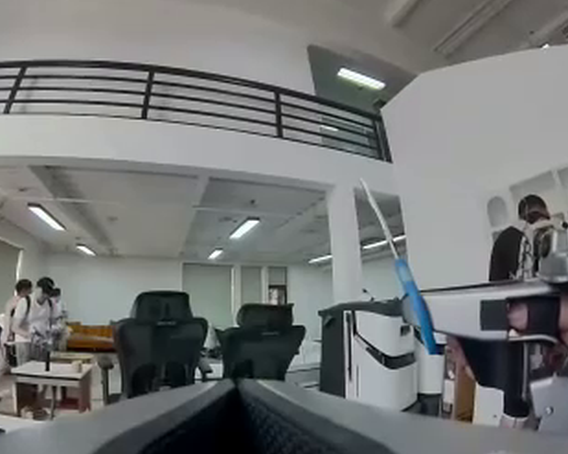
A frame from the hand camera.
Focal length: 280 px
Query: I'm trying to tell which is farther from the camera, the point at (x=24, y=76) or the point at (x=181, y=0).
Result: the point at (x=181, y=0)
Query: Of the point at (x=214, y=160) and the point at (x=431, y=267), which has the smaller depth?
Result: the point at (x=214, y=160)
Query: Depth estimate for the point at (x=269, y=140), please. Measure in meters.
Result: 2.87 m
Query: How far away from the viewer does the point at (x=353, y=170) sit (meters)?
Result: 3.27 m
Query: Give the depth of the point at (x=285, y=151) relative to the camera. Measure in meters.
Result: 2.93 m
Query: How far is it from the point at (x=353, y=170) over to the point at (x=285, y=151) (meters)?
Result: 0.88 m
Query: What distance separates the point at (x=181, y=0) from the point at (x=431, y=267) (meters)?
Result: 4.70 m
